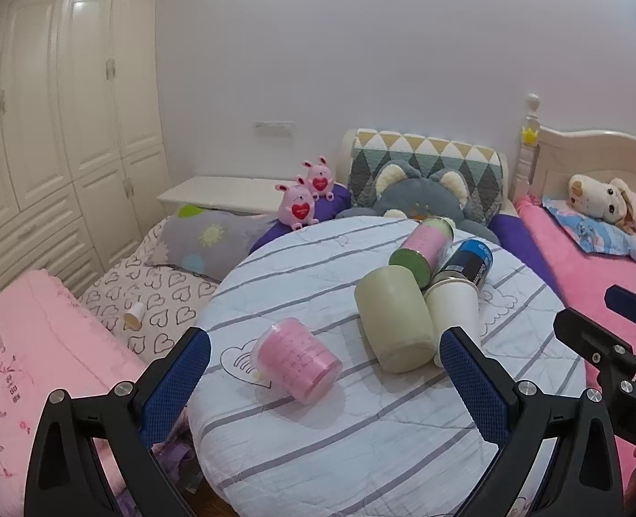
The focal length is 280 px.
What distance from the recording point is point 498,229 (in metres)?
0.862

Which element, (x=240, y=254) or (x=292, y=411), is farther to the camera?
(x=240, y=254)

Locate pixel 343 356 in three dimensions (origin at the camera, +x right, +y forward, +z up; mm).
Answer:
(28, 297, -110)

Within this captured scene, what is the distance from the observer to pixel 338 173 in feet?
3.867

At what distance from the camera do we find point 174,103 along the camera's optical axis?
1.488 m

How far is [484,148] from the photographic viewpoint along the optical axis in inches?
39.47

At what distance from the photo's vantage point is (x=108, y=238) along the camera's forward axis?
1433 millimetres

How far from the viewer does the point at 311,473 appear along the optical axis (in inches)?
7.30

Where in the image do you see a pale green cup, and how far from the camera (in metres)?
(393, 317), 0.267 metres

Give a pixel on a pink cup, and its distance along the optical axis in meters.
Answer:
(297, 365), 0.231 meters

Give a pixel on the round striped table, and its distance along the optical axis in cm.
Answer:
(329, 444), 21.0 cm

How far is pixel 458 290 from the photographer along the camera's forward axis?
0.287 metres

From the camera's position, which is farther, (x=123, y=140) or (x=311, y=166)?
(x=123, y=140)

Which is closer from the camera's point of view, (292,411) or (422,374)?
(292,411)

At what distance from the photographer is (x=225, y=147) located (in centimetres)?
155.0

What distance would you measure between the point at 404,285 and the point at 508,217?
907mm

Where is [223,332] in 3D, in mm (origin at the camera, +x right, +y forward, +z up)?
(-118, 325, -93)

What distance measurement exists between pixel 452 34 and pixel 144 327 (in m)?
1.726

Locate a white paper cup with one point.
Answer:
(456, 310)

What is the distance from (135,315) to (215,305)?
735 mm

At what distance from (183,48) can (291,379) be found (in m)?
1.942
